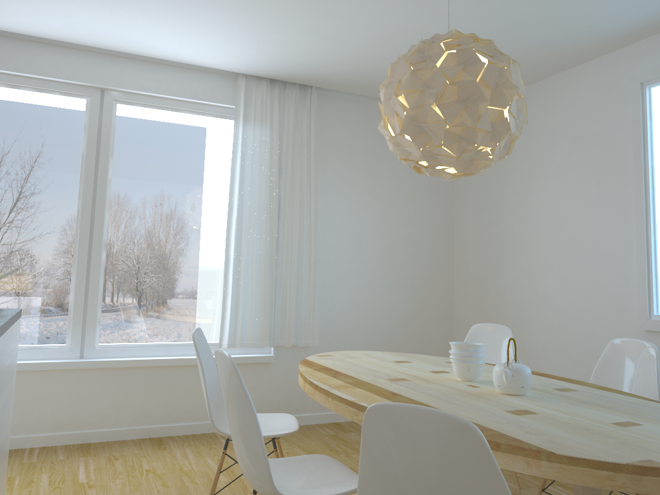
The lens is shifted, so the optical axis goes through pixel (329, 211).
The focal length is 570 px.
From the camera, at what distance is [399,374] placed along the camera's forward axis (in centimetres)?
258

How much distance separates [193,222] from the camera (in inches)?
171

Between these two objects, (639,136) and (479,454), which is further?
(639,136)

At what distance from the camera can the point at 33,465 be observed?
3.35 m

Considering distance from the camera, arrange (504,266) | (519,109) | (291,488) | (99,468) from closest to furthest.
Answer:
1. (291,488)
2. (519,109)
3. (99,468)
4. (504,266)

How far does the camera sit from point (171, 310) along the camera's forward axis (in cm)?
422

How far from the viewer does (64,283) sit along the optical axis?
12.9 ft

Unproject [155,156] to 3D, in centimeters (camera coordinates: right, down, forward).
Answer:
(-131, -41, 428)

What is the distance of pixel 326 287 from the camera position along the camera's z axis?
4654mm

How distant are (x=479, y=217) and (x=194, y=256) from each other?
2.41 metres

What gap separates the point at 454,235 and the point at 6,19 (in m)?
3.85

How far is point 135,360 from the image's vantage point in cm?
396

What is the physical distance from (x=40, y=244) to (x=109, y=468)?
1562 mm

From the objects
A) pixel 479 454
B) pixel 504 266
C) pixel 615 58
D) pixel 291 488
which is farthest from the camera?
pixel 504 266

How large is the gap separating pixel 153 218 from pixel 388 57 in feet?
6.80

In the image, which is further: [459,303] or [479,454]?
[459,303]

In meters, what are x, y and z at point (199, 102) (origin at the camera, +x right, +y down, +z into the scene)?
(-1.01, -0.84, 4.41)

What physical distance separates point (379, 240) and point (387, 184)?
0.50m

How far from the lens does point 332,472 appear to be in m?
2.04

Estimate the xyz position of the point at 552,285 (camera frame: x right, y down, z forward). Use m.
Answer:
(1.61, 0.53, 4.13)

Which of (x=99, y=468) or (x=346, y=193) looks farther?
(x=346, y=193)

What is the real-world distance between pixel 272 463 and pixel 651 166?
2.85 meters

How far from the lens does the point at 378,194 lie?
4937 millimetres
